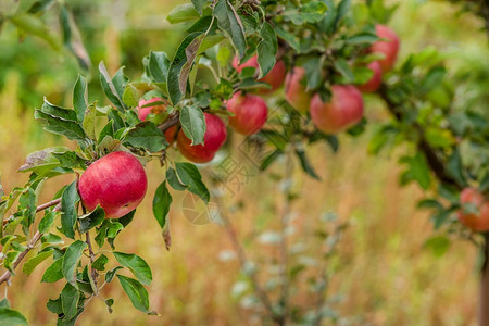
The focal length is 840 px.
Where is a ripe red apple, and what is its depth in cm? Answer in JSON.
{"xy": [113, 185], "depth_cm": 87.7}
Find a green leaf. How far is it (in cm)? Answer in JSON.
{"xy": [183, 65], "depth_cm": 86.3}
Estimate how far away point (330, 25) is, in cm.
116.9
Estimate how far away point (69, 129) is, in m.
0.907
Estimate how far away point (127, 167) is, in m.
0.901
